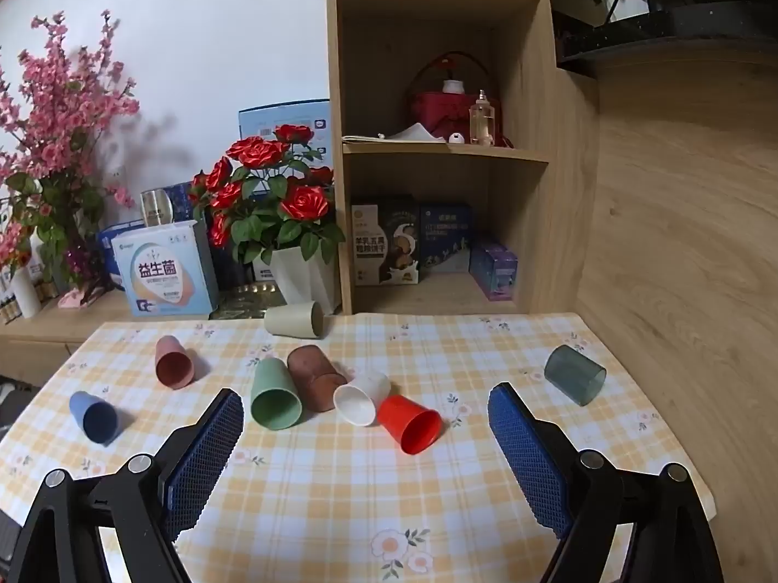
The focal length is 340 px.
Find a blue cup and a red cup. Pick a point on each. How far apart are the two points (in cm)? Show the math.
Blue cup: pixel (95, 415), depth: about 38.3 cm
Red cup: pixel (400, 418), depth: about 38.8 cm
Offset across the image: about 46.0 cm
Depth offset = 38.8 - 38.3 = 0.5 cm
Distance = sqrt(offset across the image^2 + depth offset^2) = sqrt(46.0^2 + 0.5^2) = 46.0 cm
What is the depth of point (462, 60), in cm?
67.6
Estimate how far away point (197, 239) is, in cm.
72.4
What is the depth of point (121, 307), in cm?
86.1
